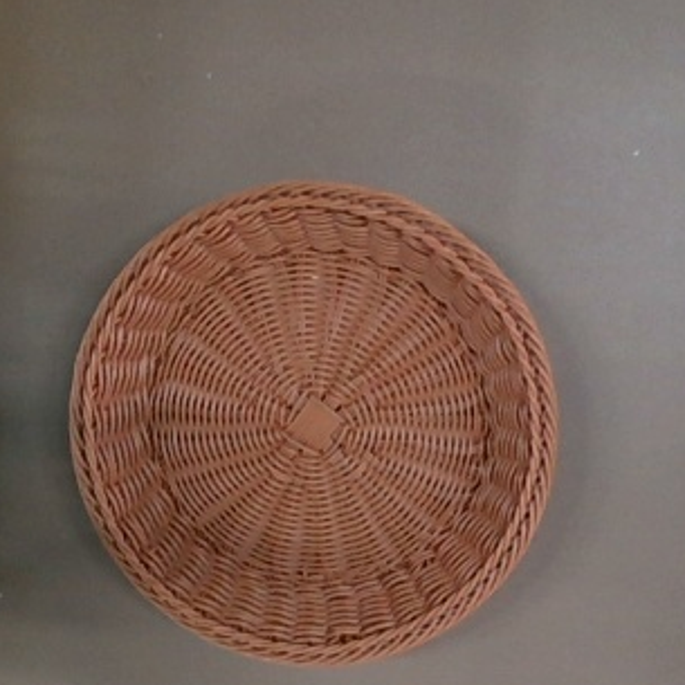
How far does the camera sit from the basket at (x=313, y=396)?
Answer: Estimated at 55.9 centimeters.
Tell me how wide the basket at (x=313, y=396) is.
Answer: Somewhere near 28.9 centimeters.
